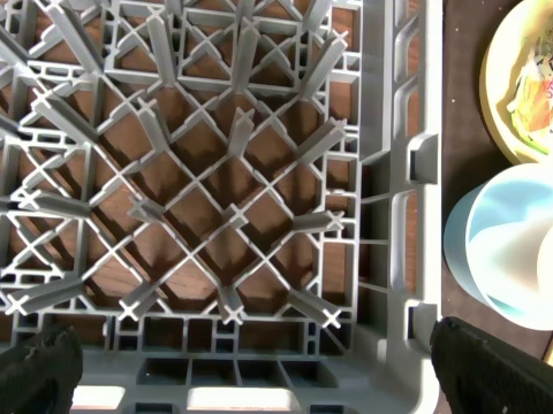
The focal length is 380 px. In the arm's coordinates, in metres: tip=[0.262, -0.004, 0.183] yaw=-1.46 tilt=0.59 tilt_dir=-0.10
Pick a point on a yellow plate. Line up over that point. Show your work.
Yellow plate: pixel (522, 24)
Going straight down, the gripper lands at: (216, 281)
Offset right in the picture ≈ 0.258 m
Offset up in the picture ≈ 0.219 m
Picture right, in the arm's axes = (cos(yaw), sin(yaw)) = (cos(-1.46), sin(-1.46)) = (0.111, -0.994)
Picture up, in the arm's axes = (-sin(yaw), cos(yaw)) = (0.994, 0.111)
Move = offset right · picture right + offset up · picture up = 0.258 · (0.111, -0.994) + 0.219 · (0.994, 0.111) = (0.246, -0.232) m
Target = tip + move = (0.262, -0.004) + (0.246, -0.232) = (0.508, -0.236) m
Length of the move = √(0.246² + (-0.232)²) = 0.338 m
Lined up already (within 0.02 m)? 0.338 ≥ 0.02, so no
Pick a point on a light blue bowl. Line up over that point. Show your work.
Light blue bowl: pixel (530, 194)
Going straight down, the gripper lands at: (216, 281)
Offset right in the picture ≈ 0.247 m
Offset up in the picture ≈ 0.069 m
Picture right, in the arm's axes = (cos(yaw), sin(yaw)) = (cos(-1.46), sin(-1.46)) = (0.111, -0.994)
Picture up, in the arm's axes = (-sin(yaw), cos(yaw)) = (0.994, 0.111)
Move = offset right · picture right + offset up · picture up = 0.247 · (0.111, -0.994) + 0.069 · (0.994, 0.111) = (0.096, -0.238) m
Target = tip + move = (0.262, -0.004) + (0.096, -0.238) = (0.358, -0.242) m
Length of the move = √(0.096² + (-0.238)²) = 0.257 m
Lined up already (within 0.02 m)? 0.257 ≥ 0.02, so no
